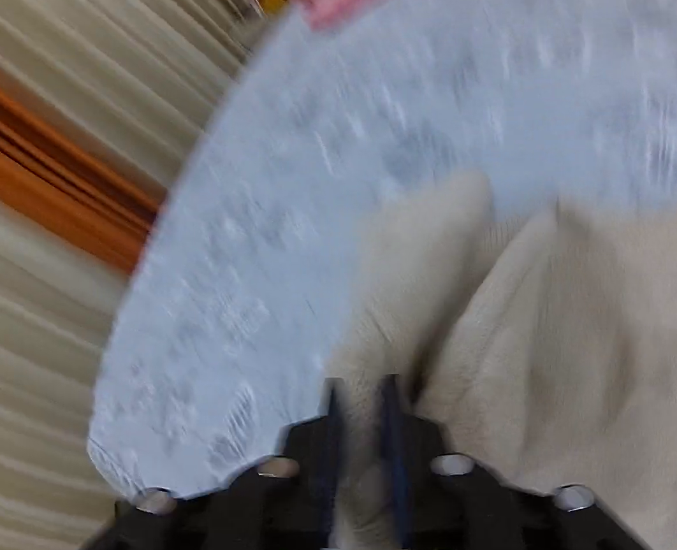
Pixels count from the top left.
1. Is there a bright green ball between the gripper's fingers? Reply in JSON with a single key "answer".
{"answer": "no"}
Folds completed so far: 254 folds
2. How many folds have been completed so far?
So far, 254 folds have been completed.
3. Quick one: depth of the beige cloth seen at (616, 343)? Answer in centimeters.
Roughly 19.1 cm.
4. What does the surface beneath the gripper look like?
It is a pale blue-grey surface with a leafy, floral-looking pattern and a rounded edge.
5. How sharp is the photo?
The photo is blurry, with soft details across much of the view.
